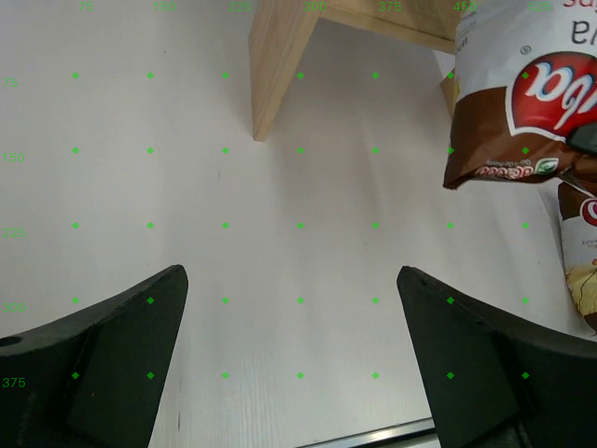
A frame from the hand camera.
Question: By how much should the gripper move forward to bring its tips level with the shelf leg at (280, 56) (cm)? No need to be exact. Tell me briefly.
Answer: Still 33 cm.

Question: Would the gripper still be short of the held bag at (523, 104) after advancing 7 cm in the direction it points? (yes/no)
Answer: Yes

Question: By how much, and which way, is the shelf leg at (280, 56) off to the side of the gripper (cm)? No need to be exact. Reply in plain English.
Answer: 2 cm left to line up with the shelf leg at (280, 56).

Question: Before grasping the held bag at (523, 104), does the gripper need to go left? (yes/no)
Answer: No

